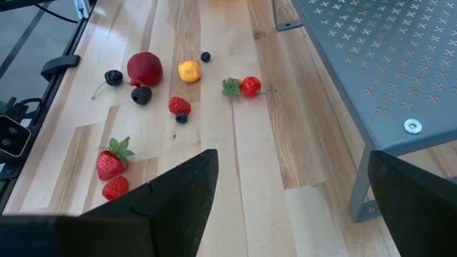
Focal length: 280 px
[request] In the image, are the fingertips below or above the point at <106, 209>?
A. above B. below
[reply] A
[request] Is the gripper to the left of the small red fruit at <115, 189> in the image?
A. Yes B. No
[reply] B
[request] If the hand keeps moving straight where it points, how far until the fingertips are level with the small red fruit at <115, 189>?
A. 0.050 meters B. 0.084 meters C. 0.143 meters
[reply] C
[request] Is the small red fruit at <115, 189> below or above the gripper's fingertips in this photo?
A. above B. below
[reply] B
